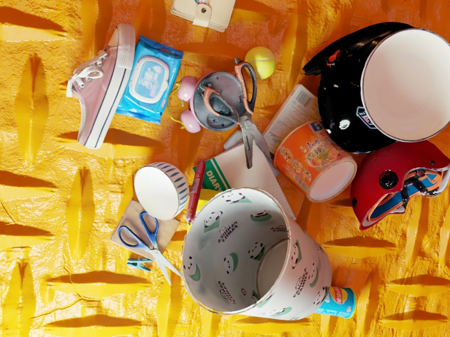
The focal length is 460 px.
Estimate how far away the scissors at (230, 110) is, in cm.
91.5
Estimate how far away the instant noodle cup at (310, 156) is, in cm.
95.8
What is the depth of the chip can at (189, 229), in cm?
97.4
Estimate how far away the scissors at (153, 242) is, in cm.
96.3
